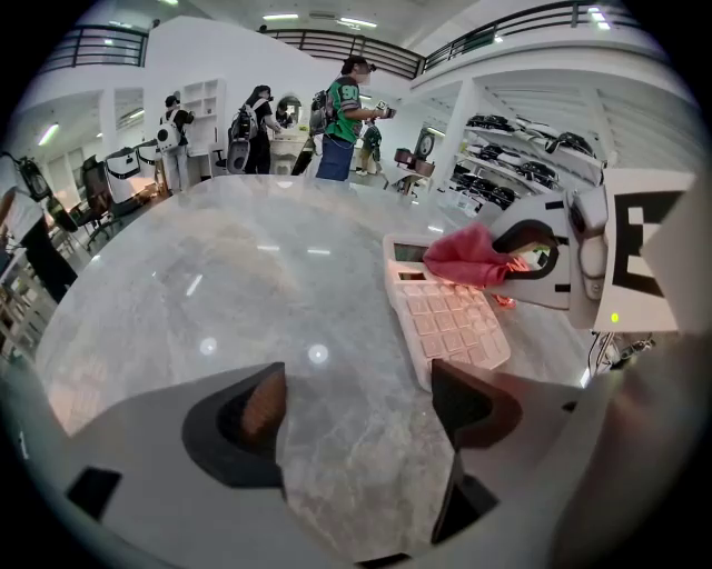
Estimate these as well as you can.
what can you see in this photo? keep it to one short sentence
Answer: a calculator and a pinkish-red cloth on a marble-look table, with grippers, people and shelves of gear around.
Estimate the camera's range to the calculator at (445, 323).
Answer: 13.1 cm
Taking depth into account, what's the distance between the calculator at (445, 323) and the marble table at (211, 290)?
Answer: 21.0 cm
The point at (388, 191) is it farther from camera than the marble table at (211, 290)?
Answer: yes
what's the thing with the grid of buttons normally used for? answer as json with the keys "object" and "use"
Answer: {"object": "calculator", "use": "doing arithmetic"}
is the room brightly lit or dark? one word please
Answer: bright
